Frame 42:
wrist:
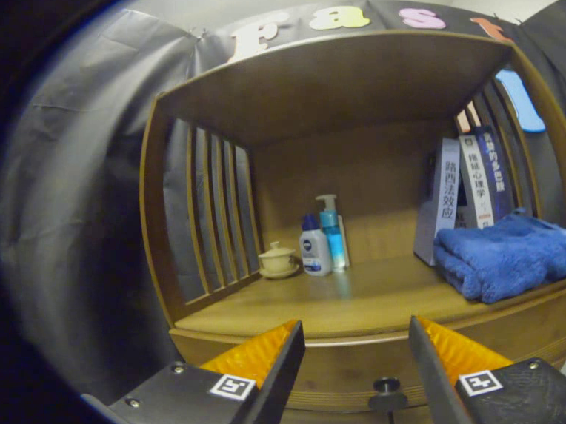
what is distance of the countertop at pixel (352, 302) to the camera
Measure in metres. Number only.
0.268
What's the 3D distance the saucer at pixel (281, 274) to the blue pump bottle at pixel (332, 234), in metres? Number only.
0.141
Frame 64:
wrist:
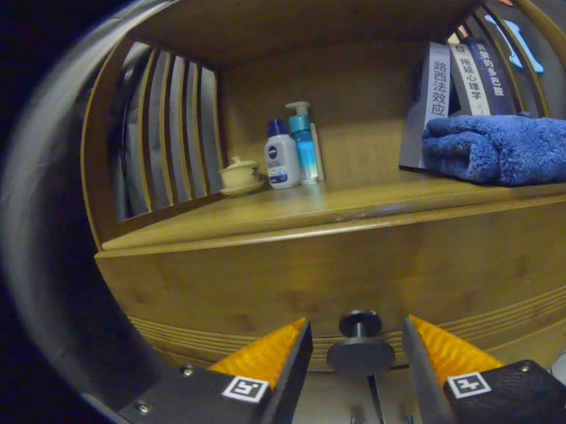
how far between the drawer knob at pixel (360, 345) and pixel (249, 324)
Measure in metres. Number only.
0.082
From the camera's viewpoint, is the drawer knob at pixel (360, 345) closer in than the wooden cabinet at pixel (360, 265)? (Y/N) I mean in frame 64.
Y
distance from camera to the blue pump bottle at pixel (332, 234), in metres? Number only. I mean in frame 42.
0.471
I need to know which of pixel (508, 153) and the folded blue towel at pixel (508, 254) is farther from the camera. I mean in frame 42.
pixel (508, 153)
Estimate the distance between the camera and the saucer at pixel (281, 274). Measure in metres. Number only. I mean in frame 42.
0.480
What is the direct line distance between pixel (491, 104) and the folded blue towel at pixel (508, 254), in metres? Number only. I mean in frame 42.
0.336
